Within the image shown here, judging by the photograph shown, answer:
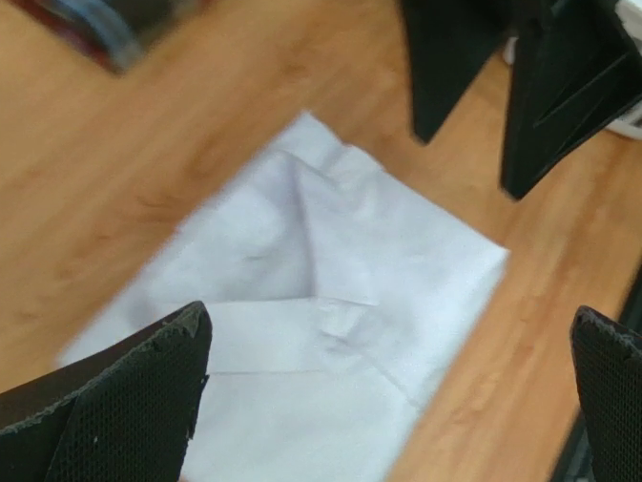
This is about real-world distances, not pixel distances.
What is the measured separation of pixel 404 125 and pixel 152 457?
1.537 feet

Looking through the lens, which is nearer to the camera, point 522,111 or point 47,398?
point 47,398

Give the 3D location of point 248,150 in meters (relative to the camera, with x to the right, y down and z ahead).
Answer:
(-0.056, -0.072, 0.506)

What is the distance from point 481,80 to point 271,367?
1.158 ft

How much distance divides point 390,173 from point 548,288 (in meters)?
0.170

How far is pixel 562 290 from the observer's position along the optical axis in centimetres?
52.0

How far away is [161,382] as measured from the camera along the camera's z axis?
0.397 ft

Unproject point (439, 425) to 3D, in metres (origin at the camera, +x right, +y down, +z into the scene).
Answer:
(0.088, 0.137, 0.452)

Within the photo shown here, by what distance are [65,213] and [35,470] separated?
15.85 inches

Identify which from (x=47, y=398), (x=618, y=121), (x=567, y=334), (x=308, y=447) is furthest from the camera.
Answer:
(x=618, y=121)

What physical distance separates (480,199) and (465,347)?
0.450 feet

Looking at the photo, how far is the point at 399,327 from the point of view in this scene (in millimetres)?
439

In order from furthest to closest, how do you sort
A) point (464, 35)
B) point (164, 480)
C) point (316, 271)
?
point (316, 271), point (464, 35), point (164, 480)

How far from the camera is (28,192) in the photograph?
0.456 m

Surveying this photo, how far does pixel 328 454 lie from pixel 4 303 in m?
0.231

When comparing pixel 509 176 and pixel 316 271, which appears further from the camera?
pixel 316 271

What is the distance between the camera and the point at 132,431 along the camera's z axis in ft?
0.357

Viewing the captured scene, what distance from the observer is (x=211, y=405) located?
1.340 feet

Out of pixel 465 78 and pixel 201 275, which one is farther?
pixel 201 275

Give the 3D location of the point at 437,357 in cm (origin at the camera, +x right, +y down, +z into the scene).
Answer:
(8.3, 8.2, 43.0)

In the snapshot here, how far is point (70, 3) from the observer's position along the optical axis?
48.2cm

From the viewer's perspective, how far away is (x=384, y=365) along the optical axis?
421 millimetres

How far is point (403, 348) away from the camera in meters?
0.426
